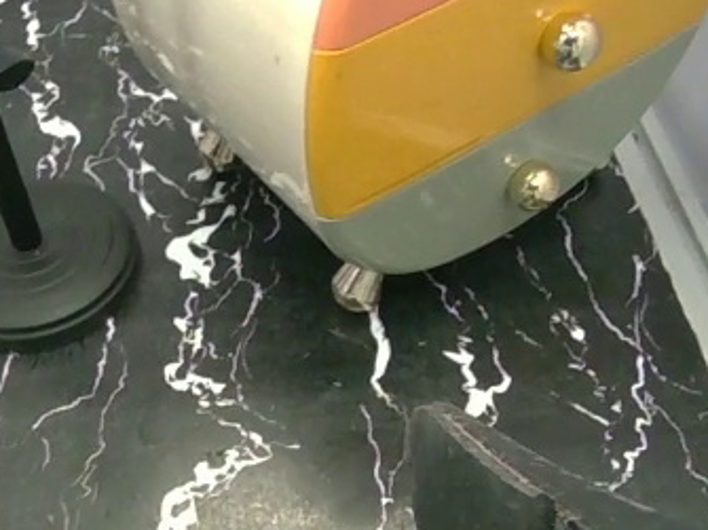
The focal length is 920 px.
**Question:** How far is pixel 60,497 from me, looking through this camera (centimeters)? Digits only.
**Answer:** 38.9

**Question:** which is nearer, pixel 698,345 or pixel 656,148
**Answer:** pixel 698,345

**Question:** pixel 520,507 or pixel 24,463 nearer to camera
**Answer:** pixel 520,507

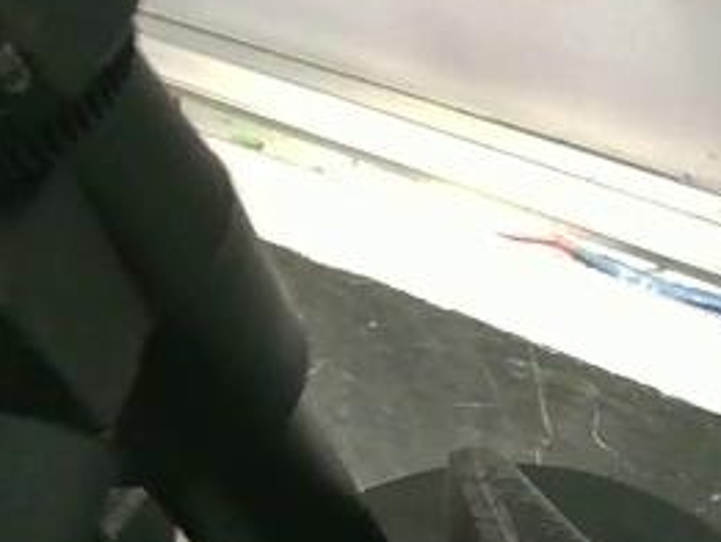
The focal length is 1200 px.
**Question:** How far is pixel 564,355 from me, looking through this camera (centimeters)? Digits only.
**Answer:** 22.6

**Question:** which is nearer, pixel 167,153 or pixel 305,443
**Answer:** pixel 167,153

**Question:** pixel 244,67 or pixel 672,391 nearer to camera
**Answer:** pixel 672,391

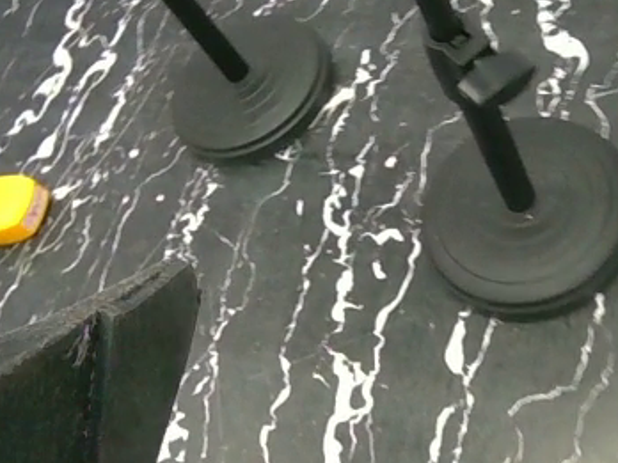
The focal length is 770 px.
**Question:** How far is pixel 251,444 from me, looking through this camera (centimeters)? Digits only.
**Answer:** 40.2

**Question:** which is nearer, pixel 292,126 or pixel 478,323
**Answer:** pixel 478,323

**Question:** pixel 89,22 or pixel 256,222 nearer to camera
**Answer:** pixel 256,222

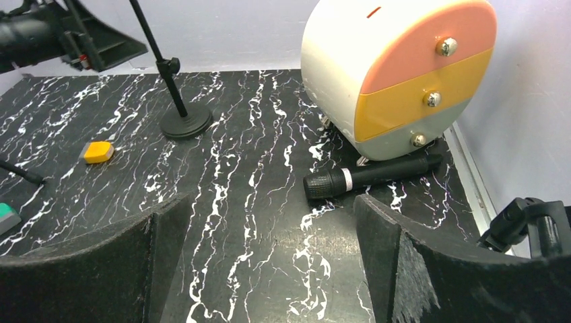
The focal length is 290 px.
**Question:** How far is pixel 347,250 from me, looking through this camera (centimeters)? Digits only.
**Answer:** 40.9

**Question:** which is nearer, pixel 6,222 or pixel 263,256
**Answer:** pixel 263,256

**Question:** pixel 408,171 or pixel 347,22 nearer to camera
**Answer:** pixel 347,22

